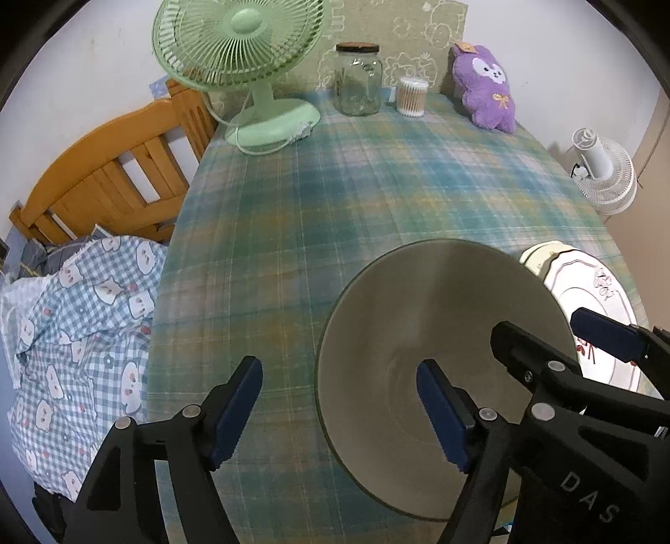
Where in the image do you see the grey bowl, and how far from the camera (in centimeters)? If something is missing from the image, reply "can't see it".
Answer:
(440, 327), 13.5 cm
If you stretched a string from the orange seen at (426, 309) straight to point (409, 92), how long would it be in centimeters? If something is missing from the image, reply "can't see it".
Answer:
can't see it
